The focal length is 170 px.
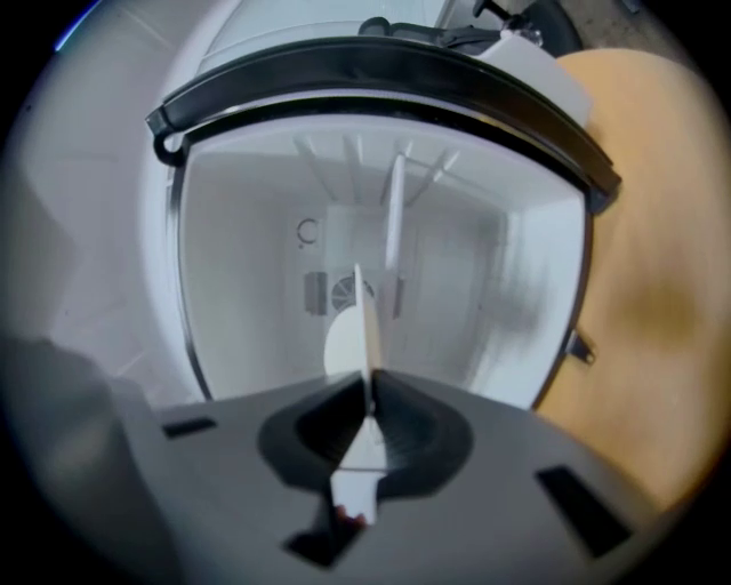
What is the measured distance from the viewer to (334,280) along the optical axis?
1.035 feet

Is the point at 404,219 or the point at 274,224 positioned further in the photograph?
the point at 404,219

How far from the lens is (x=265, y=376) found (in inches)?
9.25

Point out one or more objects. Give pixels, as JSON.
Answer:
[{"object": "plate", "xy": [367, 326]}]

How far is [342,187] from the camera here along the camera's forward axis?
204 millimetres

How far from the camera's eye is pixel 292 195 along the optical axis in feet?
0.76

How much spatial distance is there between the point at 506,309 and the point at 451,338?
0.14 metres

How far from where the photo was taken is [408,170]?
0.15 m

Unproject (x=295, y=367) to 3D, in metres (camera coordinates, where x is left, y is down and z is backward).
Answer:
(0.163, 0.175, -0.346)

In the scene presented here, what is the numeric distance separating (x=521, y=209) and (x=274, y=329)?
1.410ft

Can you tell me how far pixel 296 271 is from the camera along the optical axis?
311mm

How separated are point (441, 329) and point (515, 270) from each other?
0.598 ft

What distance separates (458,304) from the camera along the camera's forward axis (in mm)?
325

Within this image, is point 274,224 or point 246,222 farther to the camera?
point 274,224

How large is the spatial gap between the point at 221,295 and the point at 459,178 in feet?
0.92

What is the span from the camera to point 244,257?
191 millimetres

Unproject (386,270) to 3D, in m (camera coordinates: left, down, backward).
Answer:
(-0.016, -0.017, -0.152)

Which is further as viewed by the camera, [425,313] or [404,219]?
[425,313]
